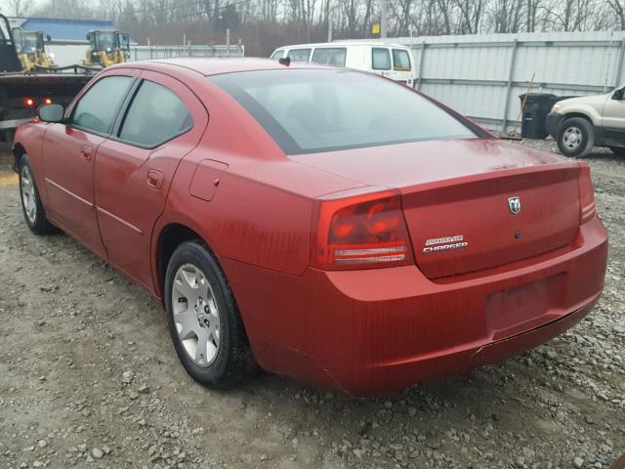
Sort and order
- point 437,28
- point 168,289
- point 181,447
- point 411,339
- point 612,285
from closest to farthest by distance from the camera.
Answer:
point 411,339
point 181,447
point 168,289
point 612,285
point 437,28

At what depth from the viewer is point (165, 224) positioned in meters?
2.86

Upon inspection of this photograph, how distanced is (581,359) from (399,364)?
155 cm

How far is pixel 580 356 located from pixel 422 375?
1.46m

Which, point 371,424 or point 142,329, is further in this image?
point 142,329

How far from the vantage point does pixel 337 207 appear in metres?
2.07

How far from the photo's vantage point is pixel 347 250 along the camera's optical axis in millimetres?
2062

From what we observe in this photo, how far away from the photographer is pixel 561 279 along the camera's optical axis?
2.44m

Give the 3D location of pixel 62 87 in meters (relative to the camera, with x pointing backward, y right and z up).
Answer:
(-8.44, -3.57, 2.11)

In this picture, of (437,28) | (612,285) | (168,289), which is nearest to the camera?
(168,289)

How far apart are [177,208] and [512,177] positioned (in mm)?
1482

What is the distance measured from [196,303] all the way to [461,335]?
1.29 m

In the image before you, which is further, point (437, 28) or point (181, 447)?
point (437, 28)

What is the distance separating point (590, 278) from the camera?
259 cm

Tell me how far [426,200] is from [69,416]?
73.1 inches

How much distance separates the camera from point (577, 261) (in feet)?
8.16

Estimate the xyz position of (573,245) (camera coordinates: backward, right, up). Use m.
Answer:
(-2.54, 1.13, -0.05)

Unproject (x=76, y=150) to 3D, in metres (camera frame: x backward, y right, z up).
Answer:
(-3.88, -1.55, 0.55)

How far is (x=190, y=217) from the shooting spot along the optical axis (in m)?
2.65

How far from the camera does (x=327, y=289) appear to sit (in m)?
2.06

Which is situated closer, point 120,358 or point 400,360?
point 400,360

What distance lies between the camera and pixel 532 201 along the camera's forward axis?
236 centimetres

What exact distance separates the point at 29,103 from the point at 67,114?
4710mm
